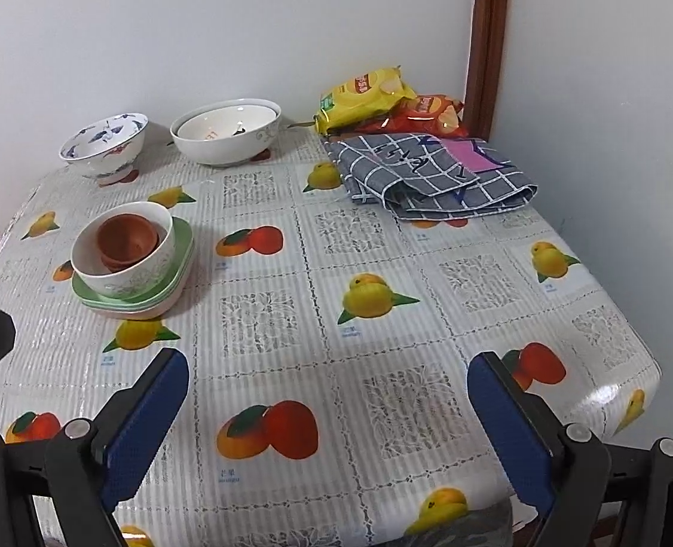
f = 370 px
Find the depth of the spot at pixel column 569, row 275.
A: 40.2cm
B: 20.0cm
Answer: A
Find the depth of the spot at pixel column 503, row 195.
A: 14.3cm
B: 46.2cm
C: 7.9cm
D: 25.7cm
Answer: B
Find the depth of the spot at pixel column 79, row 262.
A: 32.2cm
B: 153.2cm
C: 70.2cm
Answer: A
Find the depth of the spot at pixel column 382, row 131.
A: 104.9cm
B: 63.1cm
Answer: B
